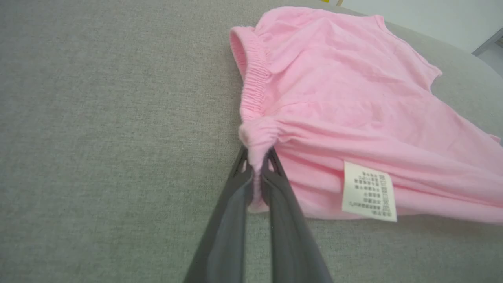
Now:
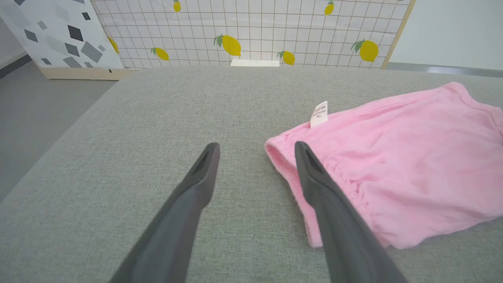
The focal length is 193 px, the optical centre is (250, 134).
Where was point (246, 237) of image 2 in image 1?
[158, 110]
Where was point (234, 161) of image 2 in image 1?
[152, 44]
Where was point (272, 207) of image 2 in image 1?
[191, 87]
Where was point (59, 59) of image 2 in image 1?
out of view
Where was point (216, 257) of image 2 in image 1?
[121, 125]
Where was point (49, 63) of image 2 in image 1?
out of view
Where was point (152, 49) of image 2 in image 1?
out of view
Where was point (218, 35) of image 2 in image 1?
out of view
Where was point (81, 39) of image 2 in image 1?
out of view
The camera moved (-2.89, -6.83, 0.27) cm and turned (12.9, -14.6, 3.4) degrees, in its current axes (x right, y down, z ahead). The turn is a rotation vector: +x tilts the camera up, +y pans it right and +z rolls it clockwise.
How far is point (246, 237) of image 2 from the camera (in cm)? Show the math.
Match in image 1: (158, 110)
Lens distortion: small
Corrected for the turn = (158, 110) rotated by (-12.9, 14.6, -3.4) degrees = (213, 158)
Disparity in y = 158 − 237 = -79 px
Pixels from centre = 158 − 134 = 24 px
Depth = (focal length × move down − pixels from centre × move ahead) / disparity = (193 × (-6.83) − 24 × 0.27) / (-79) = (-1318.19 − 6.48) / (-79) = -1324.67 / (-79) = 16.8 cm
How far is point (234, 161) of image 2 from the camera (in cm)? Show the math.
Match in image 1: (152, 44)
Lens distortion: small
Corrected for the turn = (152, 44) rotated by (-12.9, 14.6, -3.4) degrees = (209, 102)
Disparity in y = 102 − 161 = -59 px
Pixels from centre = 102 − 134 = -32 px
Depth = (focal length × move down − pixels from centre × move ahead) / disparity = (193 × (-6.83) − (-32) × 0.27) / (-59) = (-1318.19 − (-8.64)) / (-59) = -1309.55 / (-59) = 22.2 cm
